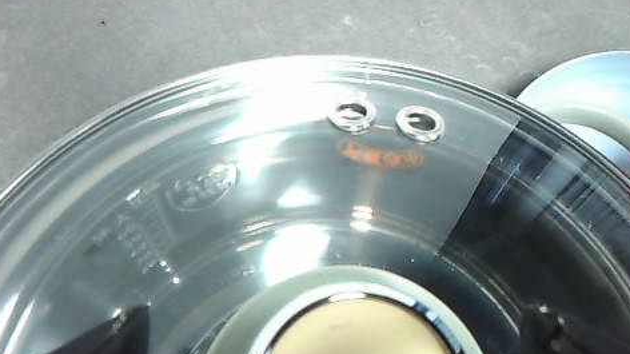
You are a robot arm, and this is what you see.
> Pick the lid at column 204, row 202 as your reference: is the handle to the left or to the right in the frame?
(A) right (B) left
A
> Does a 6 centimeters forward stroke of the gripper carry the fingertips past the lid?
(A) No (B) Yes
A
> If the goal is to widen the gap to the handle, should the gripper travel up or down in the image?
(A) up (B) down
B
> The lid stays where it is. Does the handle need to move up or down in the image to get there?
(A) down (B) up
A
